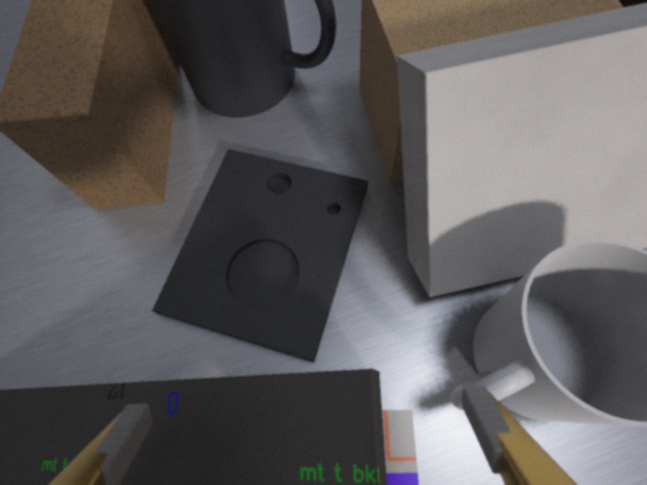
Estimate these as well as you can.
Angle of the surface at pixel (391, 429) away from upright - 90 deg
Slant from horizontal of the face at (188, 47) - 90 deg
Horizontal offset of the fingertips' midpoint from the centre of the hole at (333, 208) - 120 millimeters
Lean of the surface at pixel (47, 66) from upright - 90 deg
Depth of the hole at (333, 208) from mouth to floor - 8 millimeters
